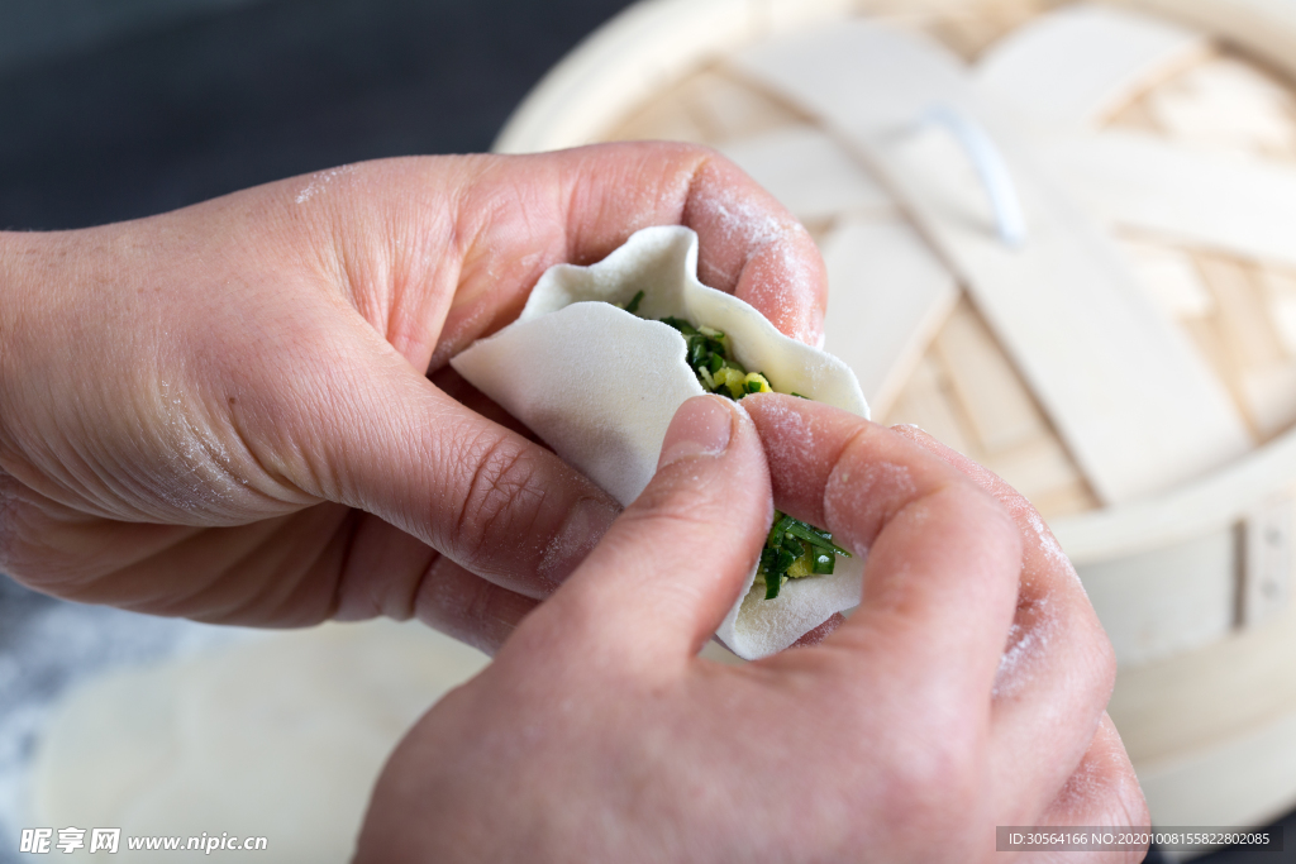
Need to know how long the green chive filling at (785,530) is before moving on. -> 2.0 in
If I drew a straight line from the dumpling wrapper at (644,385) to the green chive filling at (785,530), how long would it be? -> 1.2 in
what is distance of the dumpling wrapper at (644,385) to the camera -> 8.7 in
